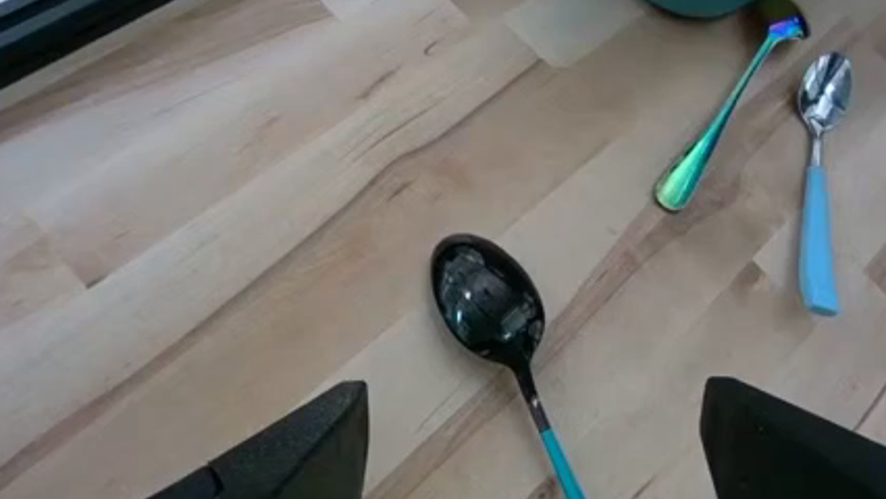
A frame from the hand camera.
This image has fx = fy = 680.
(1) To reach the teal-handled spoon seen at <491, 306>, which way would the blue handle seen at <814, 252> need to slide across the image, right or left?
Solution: left
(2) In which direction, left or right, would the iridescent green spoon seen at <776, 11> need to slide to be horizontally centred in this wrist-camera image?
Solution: left
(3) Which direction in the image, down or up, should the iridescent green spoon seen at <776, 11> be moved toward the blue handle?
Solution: down
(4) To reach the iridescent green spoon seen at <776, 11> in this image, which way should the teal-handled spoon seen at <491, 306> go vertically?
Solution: up
